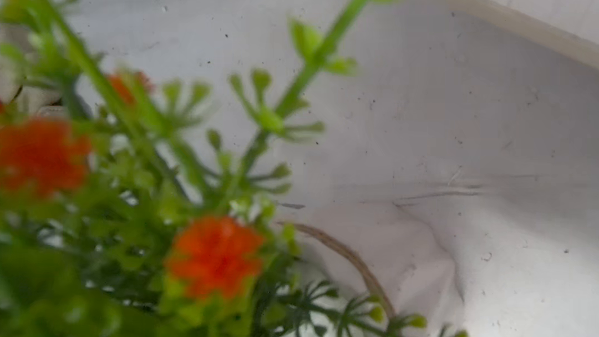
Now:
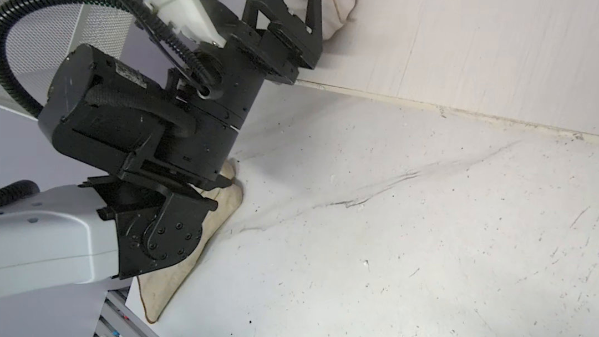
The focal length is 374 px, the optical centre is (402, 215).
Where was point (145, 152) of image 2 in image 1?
moved
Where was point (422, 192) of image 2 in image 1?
[489, 235]
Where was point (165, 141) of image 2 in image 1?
moved
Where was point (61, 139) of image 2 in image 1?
moved
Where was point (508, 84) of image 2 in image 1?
out of view
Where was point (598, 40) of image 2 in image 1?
out of view
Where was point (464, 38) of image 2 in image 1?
out of view
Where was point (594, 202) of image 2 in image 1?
out of view
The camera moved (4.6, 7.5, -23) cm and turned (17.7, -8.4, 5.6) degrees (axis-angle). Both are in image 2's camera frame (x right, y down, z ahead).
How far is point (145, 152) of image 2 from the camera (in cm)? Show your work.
Same point in image 1: it moved, so can't triangulate
Depth by eye: about 27.3 cm
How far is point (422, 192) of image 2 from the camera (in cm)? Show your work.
Same point in image 1: (489, 235)
Lens distortion: small
With the camera's turn undone = (489, 235) rotated by (-17.7, 8.4, -5.6) degrees = (565, 348)
Disparity in y = 348 - 192 = 156 px
Pixels from centre = 348 - 215 = 133 px
Depth = (focal length * move down - pixels from centre * move ahead) / disparity = (374 * 7.5 - 133 * (-23)) / 156 = (2805 - (-3059)) / 156 = 5864 / 156 = 37.6 cm
